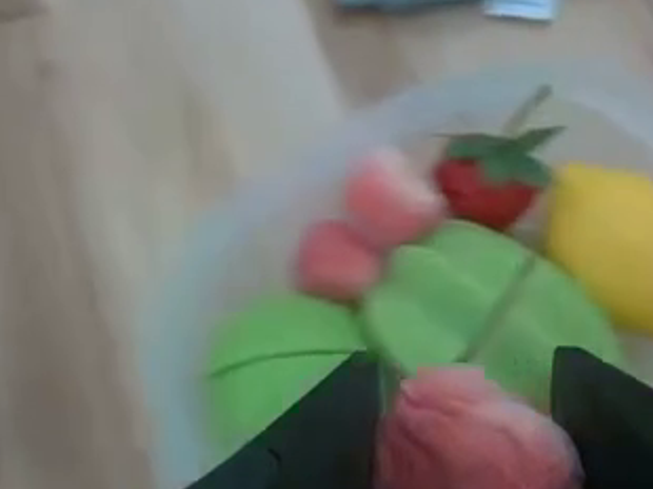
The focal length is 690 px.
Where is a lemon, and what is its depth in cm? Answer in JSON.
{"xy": [622, 241], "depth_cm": 18.9}
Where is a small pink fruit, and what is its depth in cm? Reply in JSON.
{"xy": [338, 270], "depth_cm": 19.6}
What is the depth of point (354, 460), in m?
0.078
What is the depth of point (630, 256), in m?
0.189
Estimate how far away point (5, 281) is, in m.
0.224
